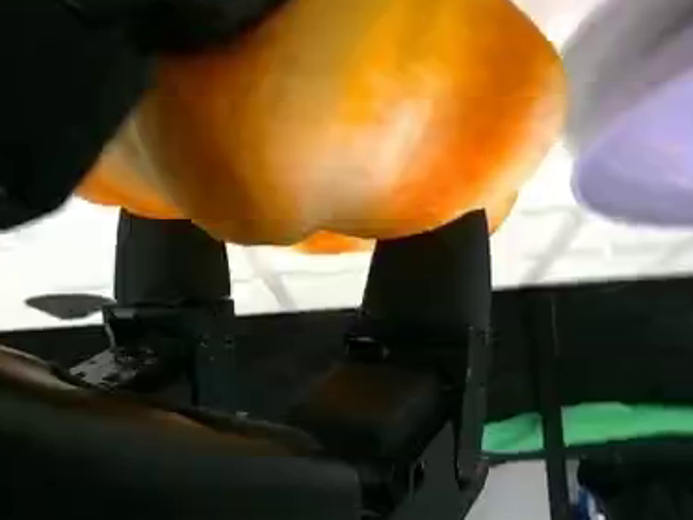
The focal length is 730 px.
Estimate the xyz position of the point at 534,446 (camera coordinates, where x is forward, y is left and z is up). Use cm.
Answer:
(85.4, -22.4, -22.3)

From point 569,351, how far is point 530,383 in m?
0.06

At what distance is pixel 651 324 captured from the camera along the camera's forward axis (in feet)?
2.69

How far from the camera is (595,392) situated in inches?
32.18

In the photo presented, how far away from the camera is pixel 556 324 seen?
821 mm

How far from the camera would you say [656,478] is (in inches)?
123.09

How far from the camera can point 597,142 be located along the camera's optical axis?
20.7 centimetres

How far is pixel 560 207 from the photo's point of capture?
360mm

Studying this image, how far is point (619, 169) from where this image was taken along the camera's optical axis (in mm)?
265

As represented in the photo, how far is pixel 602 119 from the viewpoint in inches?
8.05

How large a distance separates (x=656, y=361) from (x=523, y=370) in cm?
15.3

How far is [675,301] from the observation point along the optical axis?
82.3cm

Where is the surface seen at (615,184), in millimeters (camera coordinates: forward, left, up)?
(269, -100, 28)

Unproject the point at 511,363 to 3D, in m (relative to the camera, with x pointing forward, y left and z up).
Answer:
(0.837, -0.192, -0.120)
